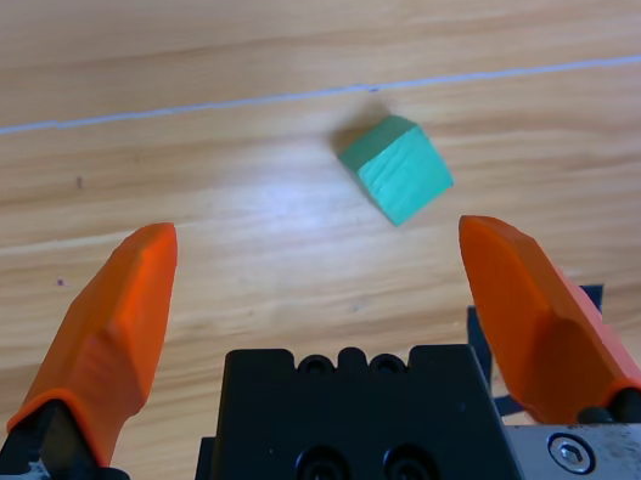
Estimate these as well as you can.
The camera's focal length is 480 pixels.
| width of the green block at (394,159) in scene (centimetres) | 4.1 |
| distance from camera to the green block at (394,159) (centimetres) | 24.4 |
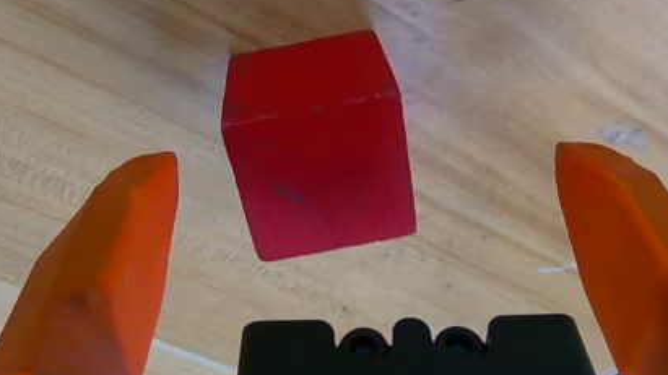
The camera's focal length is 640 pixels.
| width of the red block at (314,130) in scene (centimetres) | 3.8 |
| distance from camera to the red block at (314,130) (centimetres) | 13.8 |
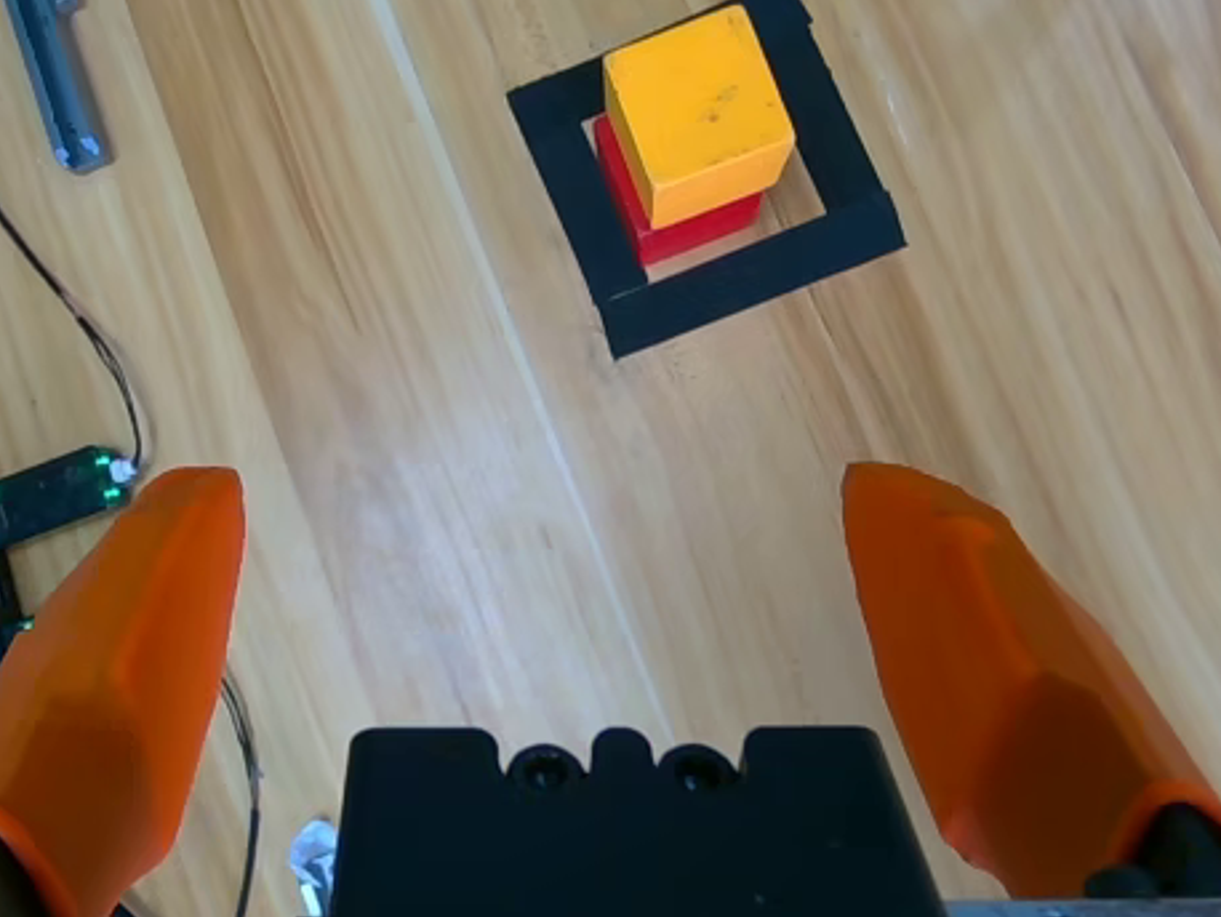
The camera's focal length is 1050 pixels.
| width of the yellow block at (697,107) in scene (centimetres) | 4.2 |
| distance from camera to the red block at (654,246) (centimetres) | 33.9 |
